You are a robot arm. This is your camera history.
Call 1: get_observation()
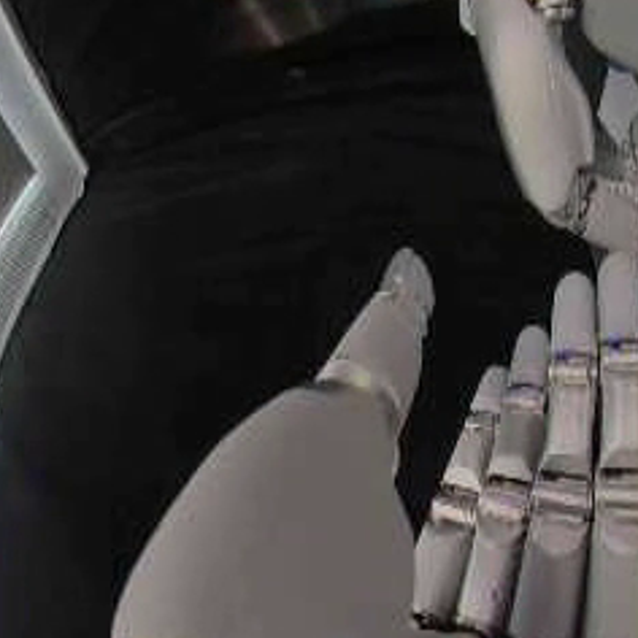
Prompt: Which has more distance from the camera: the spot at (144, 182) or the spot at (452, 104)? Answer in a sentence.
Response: As for the spot at (452, 104) and the spot at (144, 182), the farther away is the spot at (144, 182).

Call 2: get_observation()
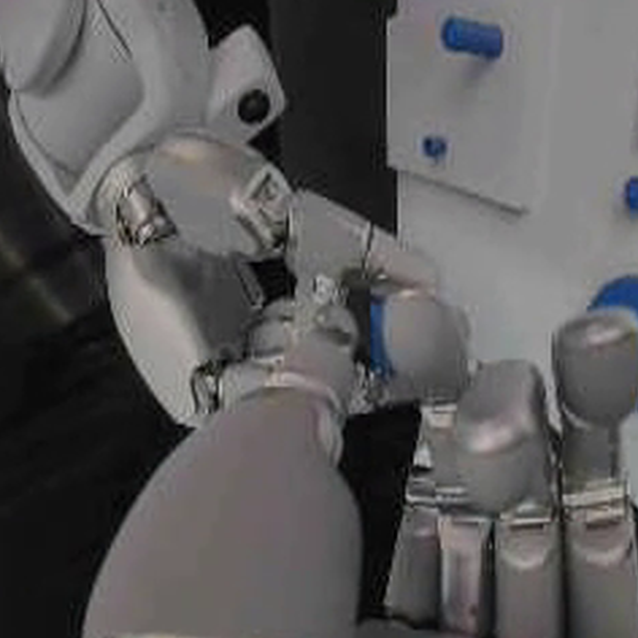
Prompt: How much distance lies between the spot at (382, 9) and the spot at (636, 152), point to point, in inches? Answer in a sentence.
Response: The distance separating the spot at (382, 9) and the spot at (636, 152) is roughly 10 inches.

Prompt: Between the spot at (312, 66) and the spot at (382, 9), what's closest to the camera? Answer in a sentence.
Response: Of the spot at (312, 66) and the spot at (382, 9), the lower depth value goes to the spot at (382, 9).

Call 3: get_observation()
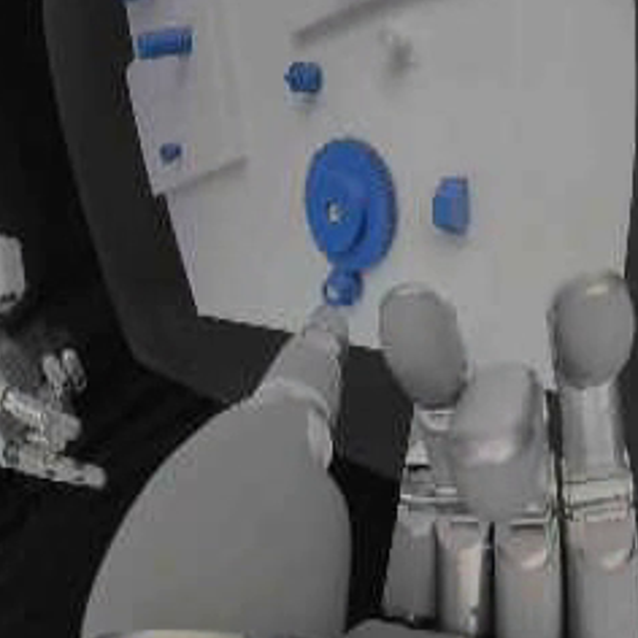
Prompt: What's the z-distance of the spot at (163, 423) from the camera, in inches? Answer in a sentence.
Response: Along the camera's viewing axis, the spot at (163, 423) is 44 inches out.

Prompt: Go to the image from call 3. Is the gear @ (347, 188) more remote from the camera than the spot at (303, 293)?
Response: No

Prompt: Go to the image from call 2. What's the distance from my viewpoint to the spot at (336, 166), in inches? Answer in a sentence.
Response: The distance between the lens and the spot at (336, 166) is 18 inches.

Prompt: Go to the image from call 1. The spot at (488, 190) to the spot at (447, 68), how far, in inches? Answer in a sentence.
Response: The estimated distance from the spot at (447, 68) to the spot at (488, 190) is 21 inches.

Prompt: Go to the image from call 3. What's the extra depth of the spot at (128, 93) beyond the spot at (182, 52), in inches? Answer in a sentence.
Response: Seen from the camera, the spot at (128, 93) lies further off than the spot at (182, 52) by about 5 inches.

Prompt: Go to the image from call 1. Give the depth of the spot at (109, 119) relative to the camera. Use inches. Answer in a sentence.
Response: The camera sees the spot at (109, 119) at a depth of 52 inches.

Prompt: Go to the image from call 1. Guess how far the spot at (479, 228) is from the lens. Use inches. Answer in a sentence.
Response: The distance from the camera to the spot at (479, 228) comes out to 32 inches.

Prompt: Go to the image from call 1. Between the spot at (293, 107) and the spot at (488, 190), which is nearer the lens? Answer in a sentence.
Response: Checking the spot at (488, 190) against the spot at (293, 107), the one with less depth is the spot at (488, 190).

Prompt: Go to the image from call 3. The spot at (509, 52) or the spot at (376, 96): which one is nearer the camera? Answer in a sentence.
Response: Comparing the spot at (509, 52) with the spot at (376, 96), the nearer to the camera is the spot at (509, 52).

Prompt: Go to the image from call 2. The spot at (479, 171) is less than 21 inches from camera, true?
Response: Yes

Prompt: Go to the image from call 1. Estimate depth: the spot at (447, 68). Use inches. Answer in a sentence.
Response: In camera coordinates, the spot at (447, 68) has a depth of 46 inches.

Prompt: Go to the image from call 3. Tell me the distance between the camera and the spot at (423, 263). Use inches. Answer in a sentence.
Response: The distance from the camera to the spot at (423, 263) comes out to 8 inches.

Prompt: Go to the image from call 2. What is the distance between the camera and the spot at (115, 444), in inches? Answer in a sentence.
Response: The camera sees the spot at (115, 444) at a depth of 36 inches.

